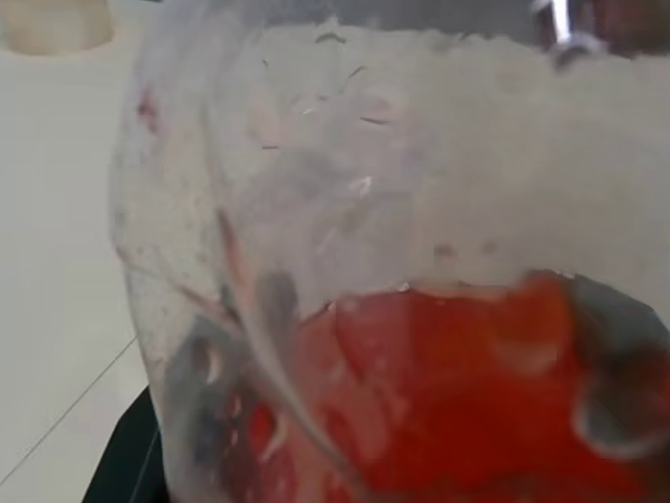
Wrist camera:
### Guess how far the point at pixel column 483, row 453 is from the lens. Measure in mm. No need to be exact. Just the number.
89

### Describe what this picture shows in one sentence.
A blurry close-up looks through clear, wrinkled plastic at something bright red, with a pale surface behind it.

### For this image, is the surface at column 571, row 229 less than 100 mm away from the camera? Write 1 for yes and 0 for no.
0

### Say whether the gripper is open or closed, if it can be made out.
It can't be made out clearly.

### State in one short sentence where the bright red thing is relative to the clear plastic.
The bright red thing is behind or inside the clear plastic.

